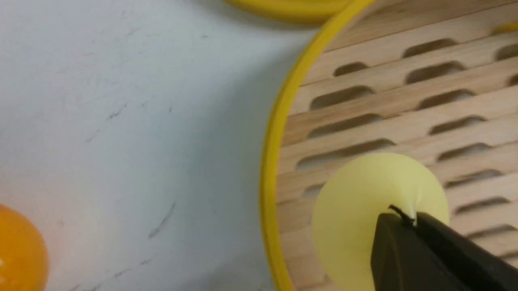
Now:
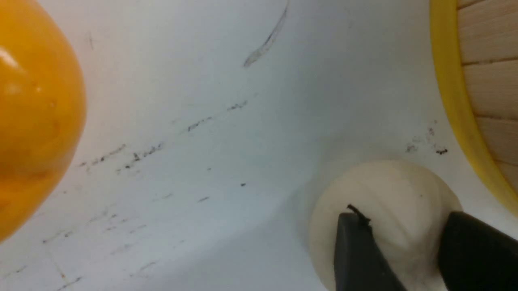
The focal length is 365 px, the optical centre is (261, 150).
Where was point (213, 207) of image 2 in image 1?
out of view
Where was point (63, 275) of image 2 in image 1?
out of view
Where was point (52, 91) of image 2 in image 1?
[24, 263]
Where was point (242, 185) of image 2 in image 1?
out of view
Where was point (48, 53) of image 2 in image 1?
[24, 246]
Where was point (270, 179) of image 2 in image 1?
out of view
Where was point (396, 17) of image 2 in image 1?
[226, 201]
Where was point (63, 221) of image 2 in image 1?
out of view
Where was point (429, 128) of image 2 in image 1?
[252, 264]
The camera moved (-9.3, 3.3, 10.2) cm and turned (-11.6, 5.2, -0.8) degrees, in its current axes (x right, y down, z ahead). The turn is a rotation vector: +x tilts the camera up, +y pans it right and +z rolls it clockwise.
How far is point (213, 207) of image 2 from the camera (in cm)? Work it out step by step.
Same point in image 1: out of view, so can't triangulate
Estimated depth ≈ 13.8 cm
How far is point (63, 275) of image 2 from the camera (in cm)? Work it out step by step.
Same point in image 1: out of view, so can't triangulate
Estimated depth ≈ 13.7 cm
